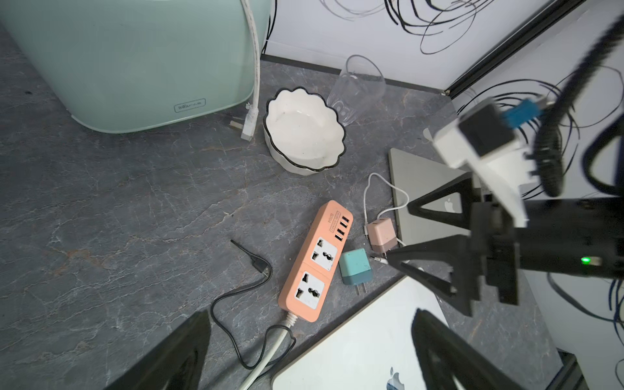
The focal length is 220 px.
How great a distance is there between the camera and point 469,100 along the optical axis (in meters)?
0.69

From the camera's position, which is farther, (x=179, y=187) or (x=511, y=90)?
(x=511, y=90)

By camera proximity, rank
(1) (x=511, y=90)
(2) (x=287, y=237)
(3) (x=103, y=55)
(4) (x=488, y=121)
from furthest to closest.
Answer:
(1) (x=511, y=90) → (2) (x=287, y=237) → (3) (x=103, y=55) → (4) (x=488, y=121)

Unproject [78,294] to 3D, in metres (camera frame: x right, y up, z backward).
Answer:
(-0.229, -0.090, -0.215)

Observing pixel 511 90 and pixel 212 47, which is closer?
pixel 212 47

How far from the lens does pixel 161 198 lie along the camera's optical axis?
0.27 metres

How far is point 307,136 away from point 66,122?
1.014 ft

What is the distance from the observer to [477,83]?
66.7cm

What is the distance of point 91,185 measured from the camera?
0.804ft

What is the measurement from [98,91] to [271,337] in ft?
1.01

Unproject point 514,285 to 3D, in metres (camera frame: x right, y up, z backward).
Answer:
(0.160, -0.064, -0.169)

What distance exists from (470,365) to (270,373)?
268 millimetres

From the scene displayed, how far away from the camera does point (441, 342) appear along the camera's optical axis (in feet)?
0.24

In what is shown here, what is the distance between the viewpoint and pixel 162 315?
237 mm

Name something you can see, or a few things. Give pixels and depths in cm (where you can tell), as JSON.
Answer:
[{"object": "thin black cable", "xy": [236, 293]}, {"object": "pink charger", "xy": [381, 232], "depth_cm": 35.9}, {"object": "teal charger", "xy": [354, 266], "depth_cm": 32.4}, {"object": "clear glass", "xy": [357, 84]}]

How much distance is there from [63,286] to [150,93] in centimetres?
20.0

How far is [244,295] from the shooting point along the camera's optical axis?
276 millimetres

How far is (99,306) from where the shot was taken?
21.9 cm
